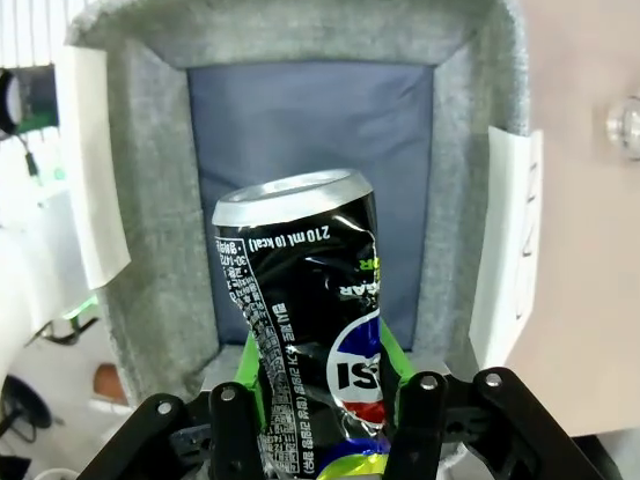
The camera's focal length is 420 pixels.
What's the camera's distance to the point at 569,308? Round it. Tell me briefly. Looks like 11 inches.
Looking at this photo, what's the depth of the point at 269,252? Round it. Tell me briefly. Estimated at 4 inches.
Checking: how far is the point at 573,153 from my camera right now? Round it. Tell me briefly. I'd estimate 10 inches.
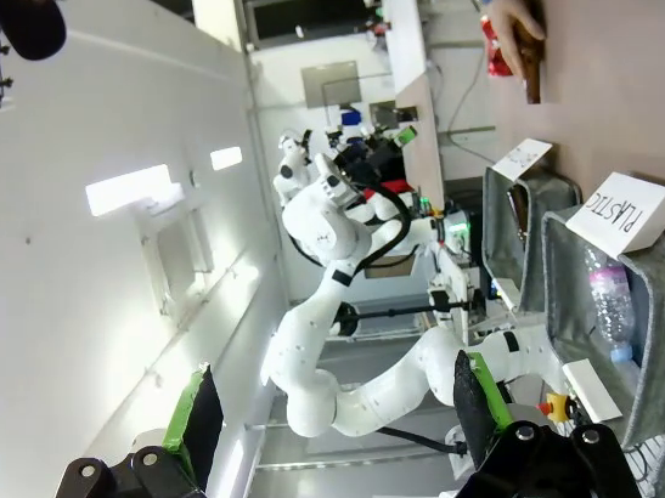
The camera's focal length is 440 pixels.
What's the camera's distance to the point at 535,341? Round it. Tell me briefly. Looks like 33 inches.
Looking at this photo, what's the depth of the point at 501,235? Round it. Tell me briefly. Estimated at 33 inches.
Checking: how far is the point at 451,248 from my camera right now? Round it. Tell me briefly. I'd estimate 70 inches.
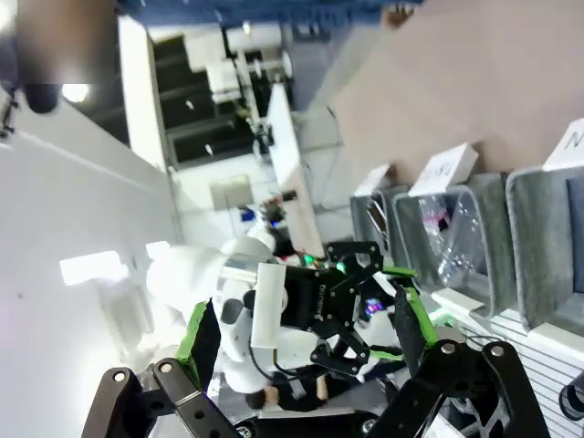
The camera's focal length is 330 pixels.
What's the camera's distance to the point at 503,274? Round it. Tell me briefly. Looks like 16 inches.
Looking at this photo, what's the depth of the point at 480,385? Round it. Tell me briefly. Estimated at 3 inches.
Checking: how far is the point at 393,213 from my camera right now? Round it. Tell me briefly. I'd estimate 28 inches.
